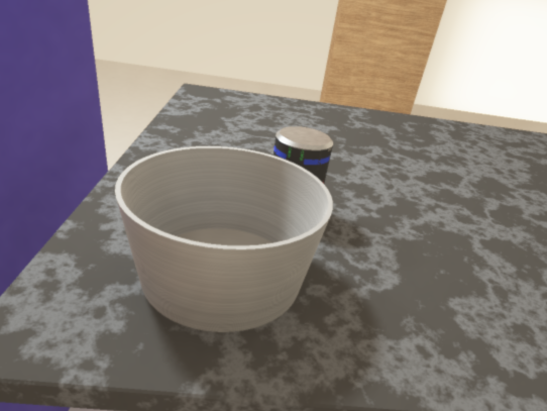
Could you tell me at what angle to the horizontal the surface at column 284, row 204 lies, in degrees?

82

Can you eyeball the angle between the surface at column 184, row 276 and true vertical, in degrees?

8

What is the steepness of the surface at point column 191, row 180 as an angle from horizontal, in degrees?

82

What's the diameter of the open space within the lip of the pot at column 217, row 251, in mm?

189

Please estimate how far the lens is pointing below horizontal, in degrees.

29

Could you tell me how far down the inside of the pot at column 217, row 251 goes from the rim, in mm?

100

